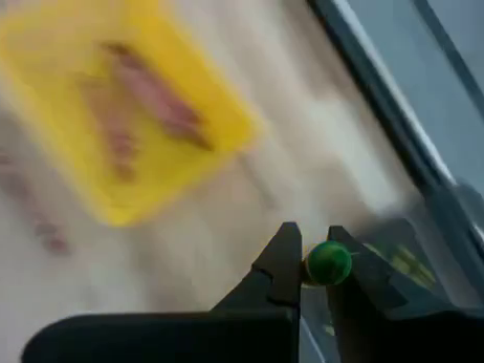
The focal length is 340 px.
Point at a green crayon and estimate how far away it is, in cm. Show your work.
Pixel: (326, 261)
Edges: (305, 263), (351, 263)
Span in the image = 351 - 305 = 46 px
True span ≈ 1.0 cm
Distance = focal length × true span / span in the image = 340 × 1.0 / 46 = 7.4 cm
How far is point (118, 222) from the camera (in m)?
0.202
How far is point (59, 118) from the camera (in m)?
0.251
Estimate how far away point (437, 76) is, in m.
1.442
